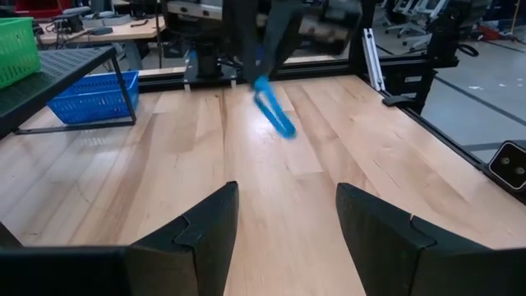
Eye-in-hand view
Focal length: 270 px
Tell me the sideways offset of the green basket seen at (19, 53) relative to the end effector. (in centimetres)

left by 28.3 centimeters

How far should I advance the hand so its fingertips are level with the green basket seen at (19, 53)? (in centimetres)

21.3 centimeters

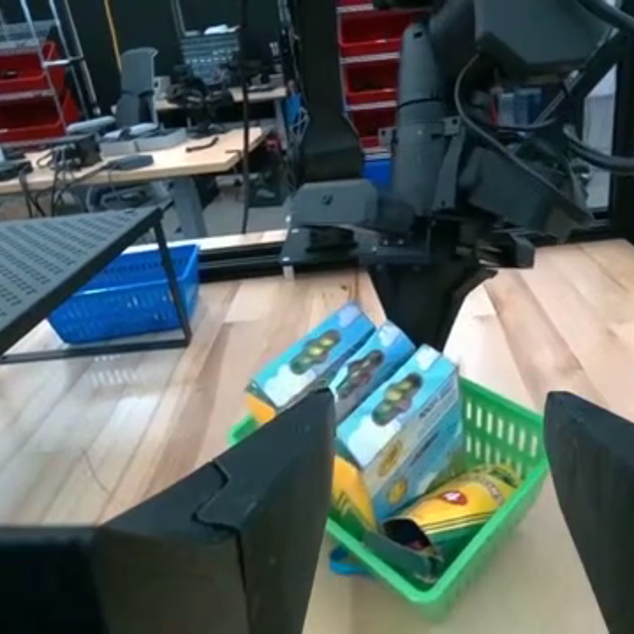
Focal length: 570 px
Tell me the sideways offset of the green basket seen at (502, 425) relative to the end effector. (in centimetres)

right by 4.9 centimeters

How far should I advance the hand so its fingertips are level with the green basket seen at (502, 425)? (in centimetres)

17.3 centimeters

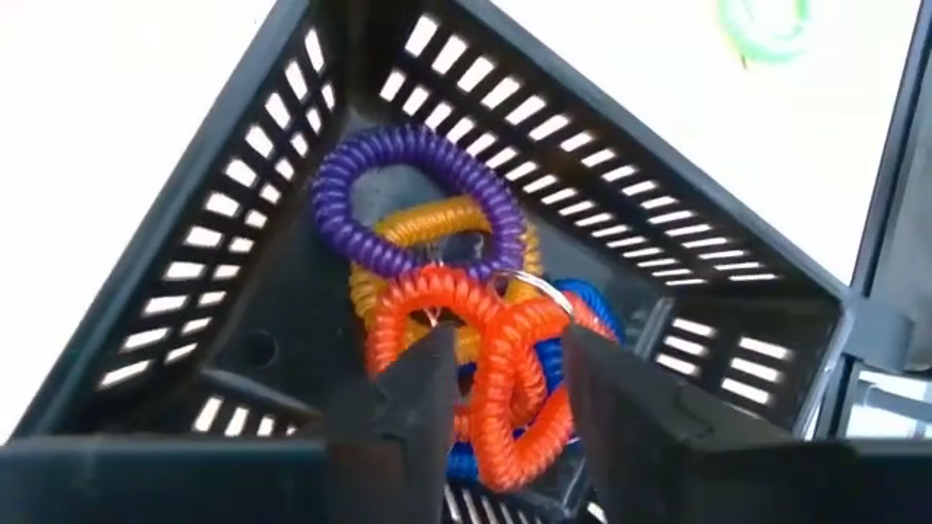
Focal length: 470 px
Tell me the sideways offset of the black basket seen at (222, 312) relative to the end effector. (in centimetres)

left by 7.3 centimeters

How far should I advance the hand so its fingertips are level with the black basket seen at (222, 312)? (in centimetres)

1.0 centimeters

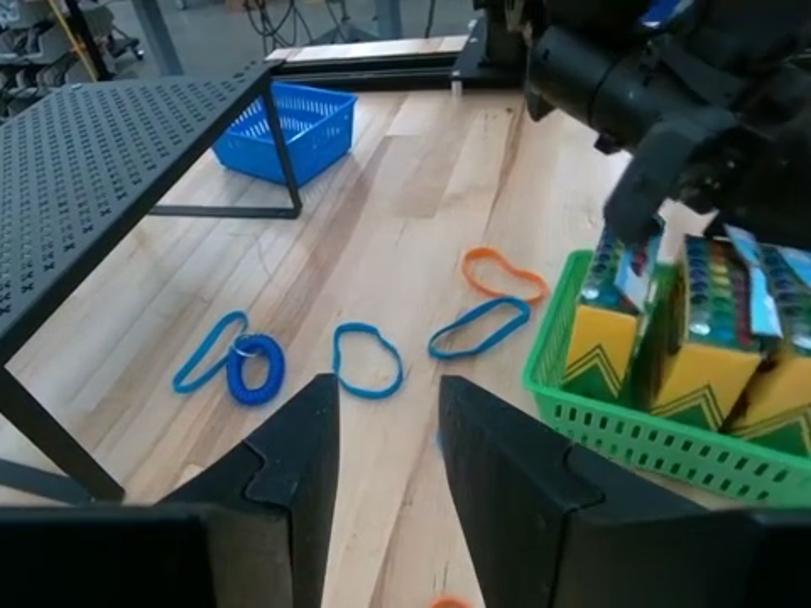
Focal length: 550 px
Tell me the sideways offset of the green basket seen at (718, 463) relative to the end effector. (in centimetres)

right by 15.3 centimeters

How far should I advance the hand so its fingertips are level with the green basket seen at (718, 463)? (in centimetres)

10.2 centimeters

